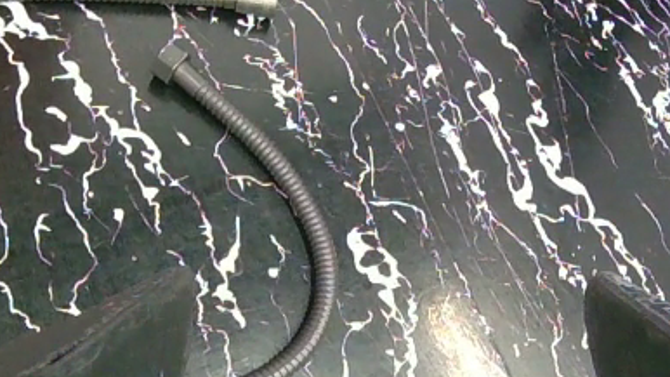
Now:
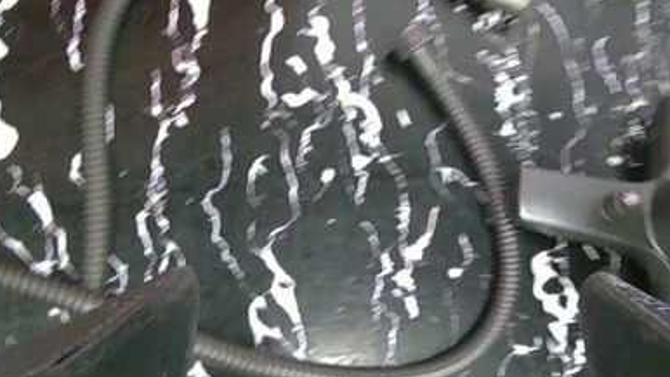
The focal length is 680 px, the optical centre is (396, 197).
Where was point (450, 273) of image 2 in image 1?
[270, 274]
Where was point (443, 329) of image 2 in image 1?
[275, 329]
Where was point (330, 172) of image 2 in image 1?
[120, 212]
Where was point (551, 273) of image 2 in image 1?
[365, 247]
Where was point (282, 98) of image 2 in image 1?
[49, 150]
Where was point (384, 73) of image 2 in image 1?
[151, 101]
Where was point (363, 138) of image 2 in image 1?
[148, 168]
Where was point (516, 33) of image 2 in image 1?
[275, 31]
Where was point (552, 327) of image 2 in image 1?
[382, 295]
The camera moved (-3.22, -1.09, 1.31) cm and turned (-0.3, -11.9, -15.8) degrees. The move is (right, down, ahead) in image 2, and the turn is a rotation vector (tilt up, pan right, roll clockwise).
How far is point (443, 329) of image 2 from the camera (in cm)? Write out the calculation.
Same point in image 1: (275, 329)
Lens distortion: small
Corrected for the turn = (275, 329) rotated by (0.3, 11.9, 15.8) degrees = (386, 305)
Disparity in x = 386 - 443 = -57 px
Pixels from centre = 386 - 396 = -10 px
Depth = (focal length * move right - pixels from centre * move ahead) / disparity = (680 * (-3.22) - (-10) * 1.31) / (-57) = (-2189.6 - (-13.1)) / (-57) = -2176.5 / (-57) = 38.2 cm
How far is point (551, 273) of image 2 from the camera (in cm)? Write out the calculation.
Same point in image 1: (365, 247)
Lens distortion: small
Corrected for the turn = (365, 247) rotated by (0.3, 11.9, 15.8) degrees = (493, 253)
Disparity in x = 493 - 551 = -58 px
Pixels from centre = 493 - 396 = 97 px
Depth = (focal length * move right - pixels from centre * move ahead) / disparity = (680 * (-3.22) - 97 * 1.31) / (-58) = (-2189.6 - 127.07) / (-58) = -2316.67 / (-58) = 39.9 cm
